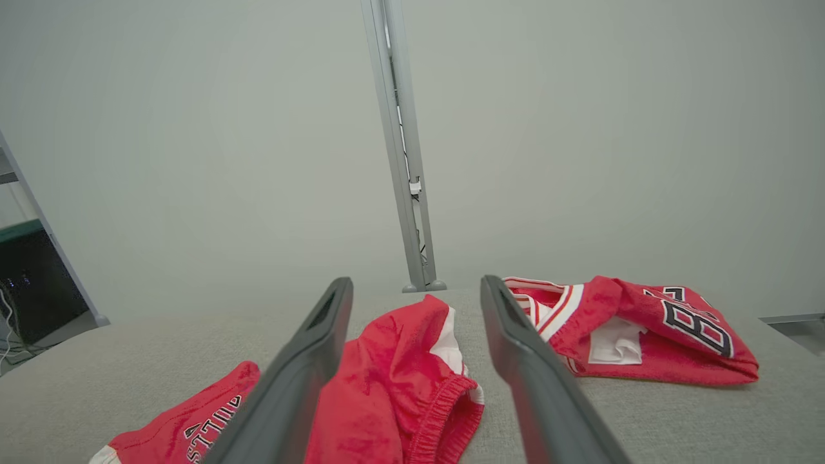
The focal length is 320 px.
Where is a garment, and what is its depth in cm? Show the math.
Location: (631, 330)
Edge pixels: (627, 377), (634, 283)
Size in the image = √((634 - 627)² + (377 - 283)²) = 94 px
True size ≈ 8.2 cm
Distance from the camera = focal length · true size / size in the image = 320 · 8.2 / 94 = 27.9 cm
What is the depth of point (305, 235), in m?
0.778
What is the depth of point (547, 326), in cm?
27.1
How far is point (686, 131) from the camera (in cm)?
61.6
